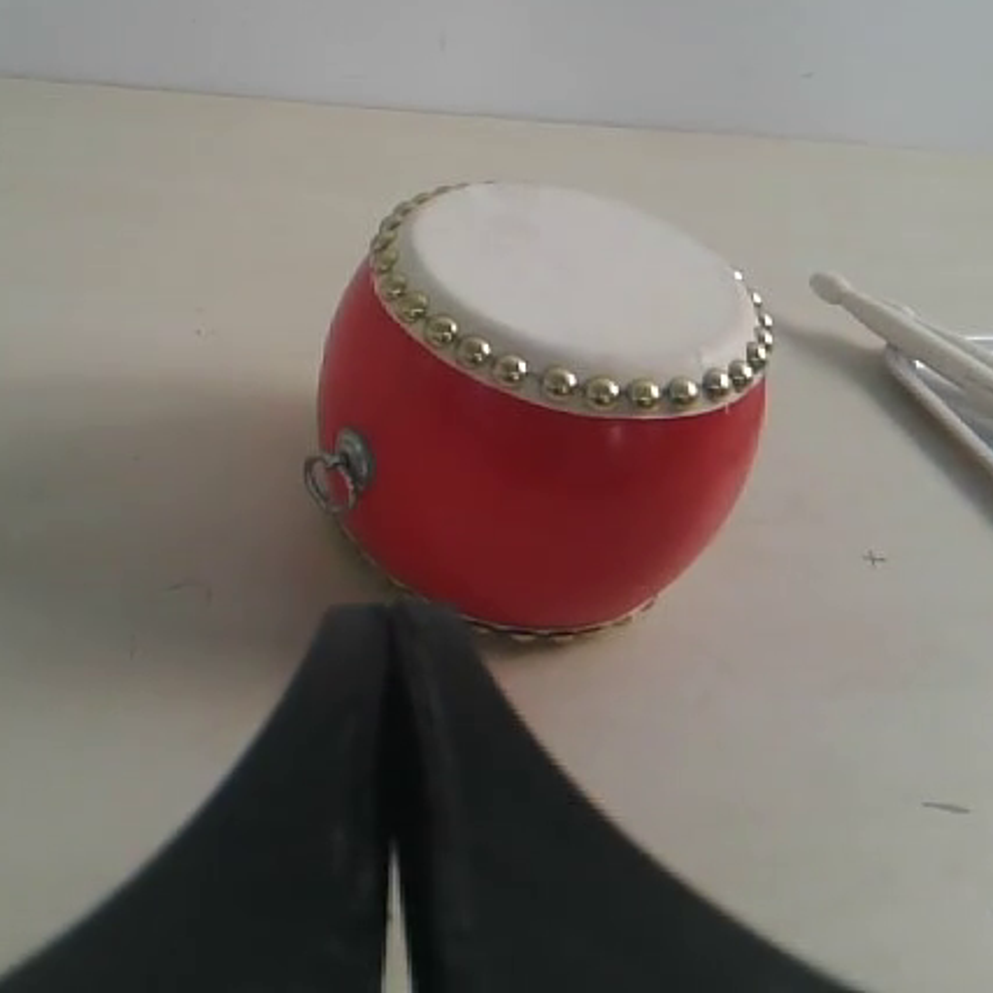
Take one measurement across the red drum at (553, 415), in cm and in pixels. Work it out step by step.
Real span: about 12.9 cm
Opposite edges: (337, 307), (730, 504)
Span in the image = sqrt((730 - 337)^2 + (504 - 307)^2) = 440 px
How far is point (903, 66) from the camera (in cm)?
75.3
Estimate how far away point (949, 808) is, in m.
0.334
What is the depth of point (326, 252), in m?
0.535
